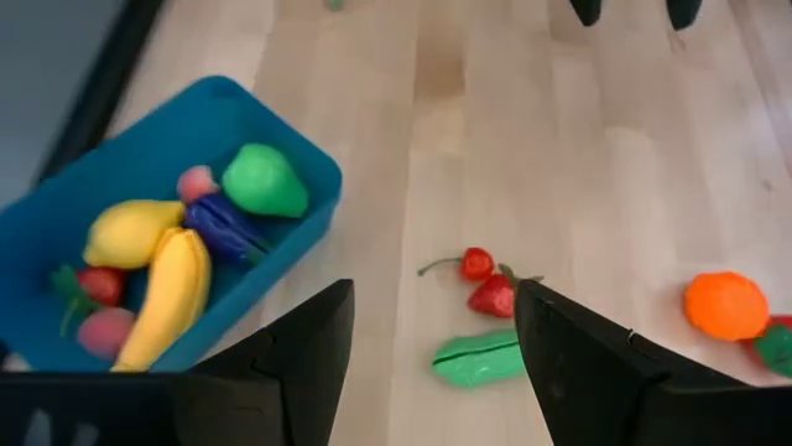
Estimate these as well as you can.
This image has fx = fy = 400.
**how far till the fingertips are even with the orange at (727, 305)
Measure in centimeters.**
15.5 cm

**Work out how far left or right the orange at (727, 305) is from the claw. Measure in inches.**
right by 8.9 in

